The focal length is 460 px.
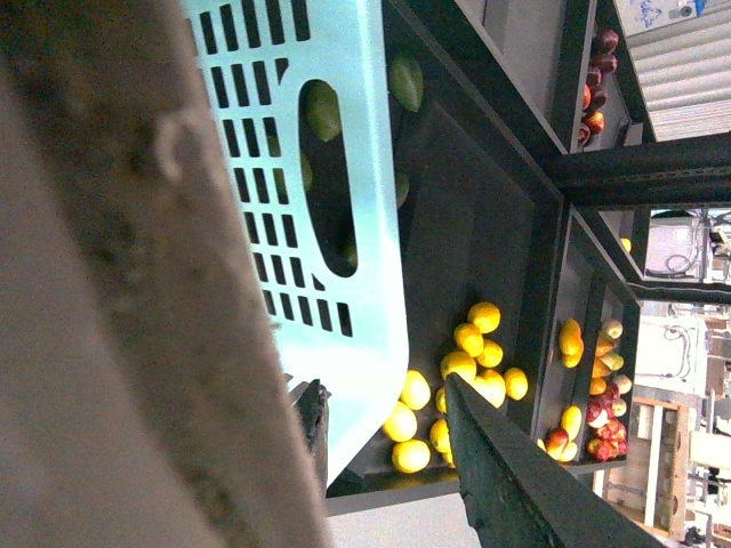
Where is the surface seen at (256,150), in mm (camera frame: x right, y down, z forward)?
(-54, -60, 243)

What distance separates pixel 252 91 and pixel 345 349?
5.41 inches

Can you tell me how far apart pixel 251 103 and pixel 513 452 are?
205 mm

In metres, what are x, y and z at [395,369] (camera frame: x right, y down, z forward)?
(0.018, 0.053, 0.242)

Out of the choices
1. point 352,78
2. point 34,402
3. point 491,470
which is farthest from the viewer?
point 352,78

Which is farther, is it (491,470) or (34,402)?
(491,470)

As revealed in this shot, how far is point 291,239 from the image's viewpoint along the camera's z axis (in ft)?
0.851

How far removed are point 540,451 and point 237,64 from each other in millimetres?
216

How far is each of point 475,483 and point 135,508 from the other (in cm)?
5.8

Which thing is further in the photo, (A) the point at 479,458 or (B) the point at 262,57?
(B) the point at 262,57

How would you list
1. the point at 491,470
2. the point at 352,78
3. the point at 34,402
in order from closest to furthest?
the point at 34,402 < the point at 491,470 < the point at 352,78

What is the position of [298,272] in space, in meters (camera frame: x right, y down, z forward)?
(-0.036, 0.003, 0.267)

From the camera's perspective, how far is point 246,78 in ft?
0.729

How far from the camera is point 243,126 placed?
237mm

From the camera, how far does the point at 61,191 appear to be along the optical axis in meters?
0.041

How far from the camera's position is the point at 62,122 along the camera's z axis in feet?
0.136

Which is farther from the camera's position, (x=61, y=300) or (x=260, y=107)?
(x=260, y=107)

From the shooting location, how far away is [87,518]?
4.0 centimetres

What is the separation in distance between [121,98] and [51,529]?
0.038 m

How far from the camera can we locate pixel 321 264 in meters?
0.250

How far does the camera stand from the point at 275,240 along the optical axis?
0.874 ft

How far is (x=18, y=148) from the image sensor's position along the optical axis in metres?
0.040
